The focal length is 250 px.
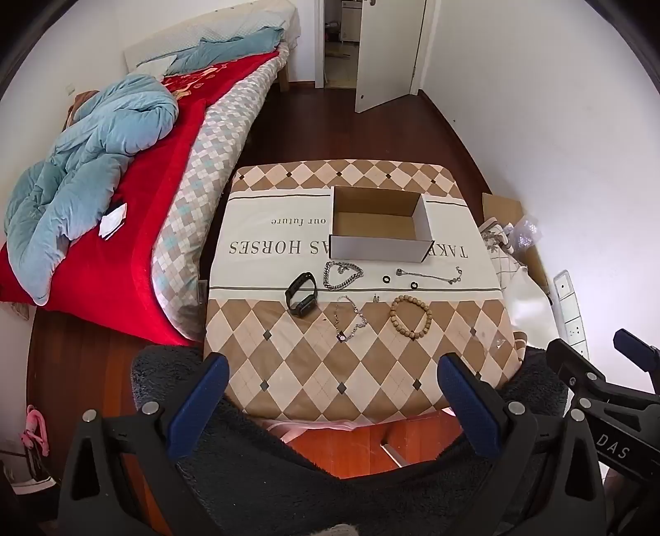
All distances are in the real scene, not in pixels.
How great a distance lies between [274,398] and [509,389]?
0.402 meters

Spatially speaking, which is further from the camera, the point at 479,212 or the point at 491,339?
the point at 479,212

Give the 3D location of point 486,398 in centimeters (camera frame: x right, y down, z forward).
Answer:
(5.5, 4.2, 7.1)

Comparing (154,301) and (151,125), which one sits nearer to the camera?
(154,301)

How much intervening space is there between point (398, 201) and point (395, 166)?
177 millimetres

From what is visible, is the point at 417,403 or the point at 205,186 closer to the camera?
the point at 417,403

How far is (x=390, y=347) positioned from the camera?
15.36 inches

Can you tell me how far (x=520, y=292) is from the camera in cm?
70.1

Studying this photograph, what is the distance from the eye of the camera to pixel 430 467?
0.288 m

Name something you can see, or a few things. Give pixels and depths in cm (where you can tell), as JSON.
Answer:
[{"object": "diamond-patterned cloth", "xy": [330, 371], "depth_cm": 37.2}, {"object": "open door", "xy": [388, 54]}, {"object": "thin silver necklace", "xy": [350, 318]}, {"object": "black smartwatch", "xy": [302, 294], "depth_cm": 42.9}, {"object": "bed", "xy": [124, 173]}, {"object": "wooden bead bracelet", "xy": [411, 316]}]

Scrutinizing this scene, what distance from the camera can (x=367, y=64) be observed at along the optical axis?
1.213 metres

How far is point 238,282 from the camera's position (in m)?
0.437

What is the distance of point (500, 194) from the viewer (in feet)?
3.342

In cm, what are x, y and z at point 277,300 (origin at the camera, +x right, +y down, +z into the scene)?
(-9.2, 3.6, 42.2)

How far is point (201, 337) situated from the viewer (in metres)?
0.563

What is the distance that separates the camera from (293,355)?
1.253 ft

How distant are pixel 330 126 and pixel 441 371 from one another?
5.580 feet

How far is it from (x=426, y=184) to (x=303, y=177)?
0.989ft
